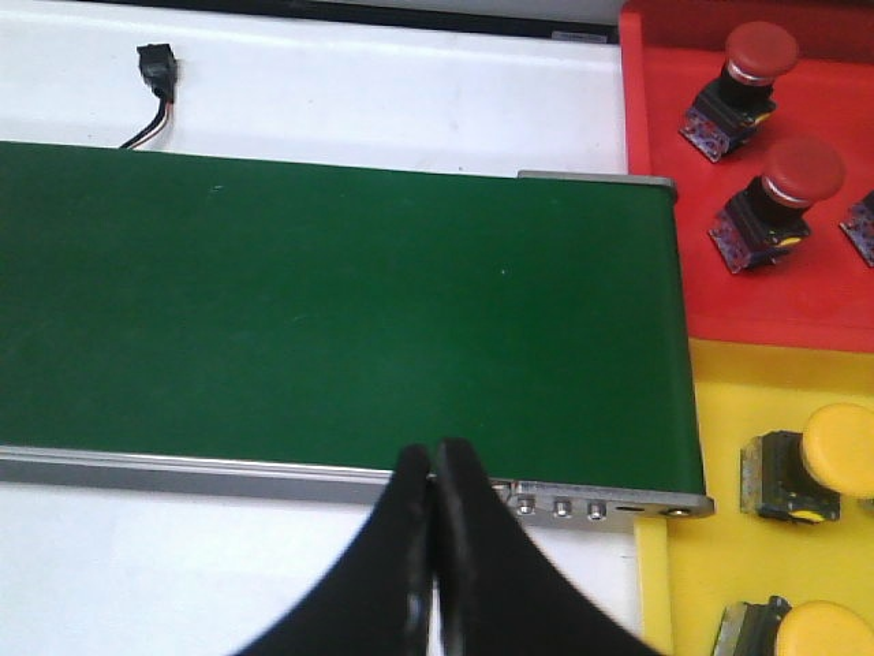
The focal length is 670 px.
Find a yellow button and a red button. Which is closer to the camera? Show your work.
Yellow button: pixel (839, 431), depth ≈ 26.8 cm
Red button: pixel (759, 47), depth ≈ 36.1 cm
Compare the depths: 26.8 < 36.1
Closer to the camera: yellow button
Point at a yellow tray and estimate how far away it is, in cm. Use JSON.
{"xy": [724, 559], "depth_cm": 31.8}
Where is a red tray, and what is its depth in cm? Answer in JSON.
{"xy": [811, 301], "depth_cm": 37.9}
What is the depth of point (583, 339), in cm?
29.4
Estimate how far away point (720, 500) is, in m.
0.330
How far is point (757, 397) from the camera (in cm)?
35.3
